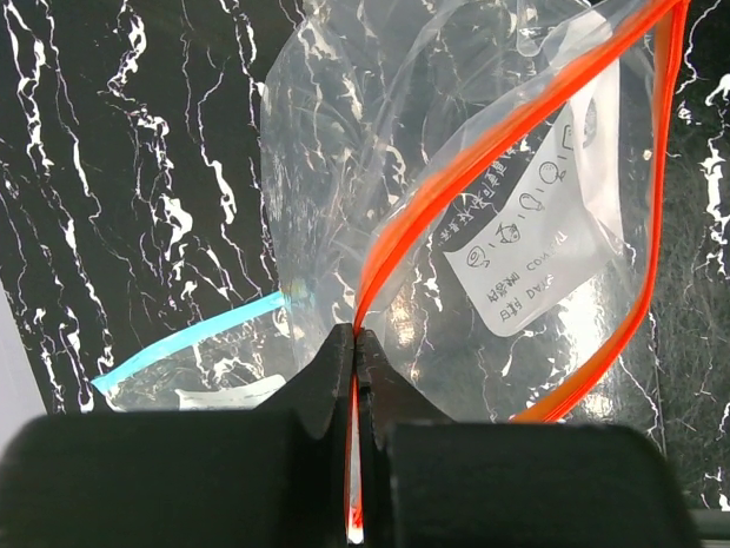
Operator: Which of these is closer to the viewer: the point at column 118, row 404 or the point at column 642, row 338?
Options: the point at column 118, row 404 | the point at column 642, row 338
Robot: the point at column 642, row 338
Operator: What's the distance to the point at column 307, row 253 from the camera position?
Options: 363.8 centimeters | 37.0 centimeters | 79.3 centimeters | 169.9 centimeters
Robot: 37.0 centimeters
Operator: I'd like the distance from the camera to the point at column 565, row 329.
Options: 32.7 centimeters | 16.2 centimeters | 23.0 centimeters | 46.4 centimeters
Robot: 32.7 centimeters
